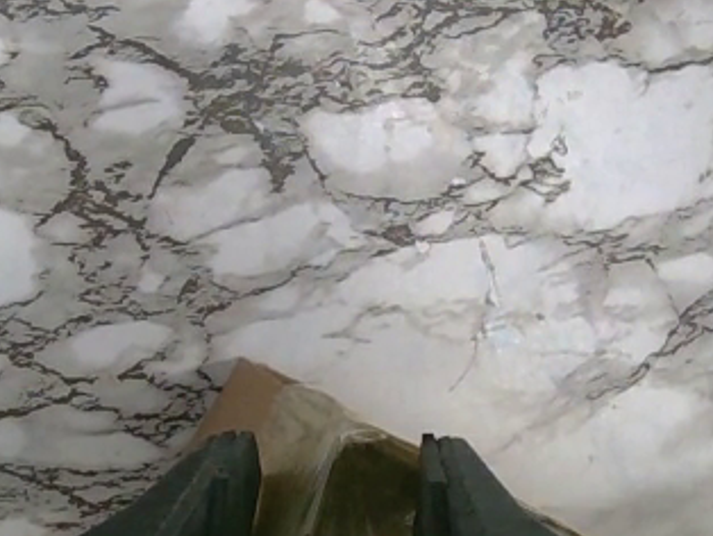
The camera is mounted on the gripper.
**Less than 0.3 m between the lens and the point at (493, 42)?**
Yes

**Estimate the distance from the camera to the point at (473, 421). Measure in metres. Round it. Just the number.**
0.22

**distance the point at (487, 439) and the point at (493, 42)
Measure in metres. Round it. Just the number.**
0.10

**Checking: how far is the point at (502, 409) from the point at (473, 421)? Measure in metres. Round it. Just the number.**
0.01

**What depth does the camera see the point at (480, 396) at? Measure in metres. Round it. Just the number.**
0.22

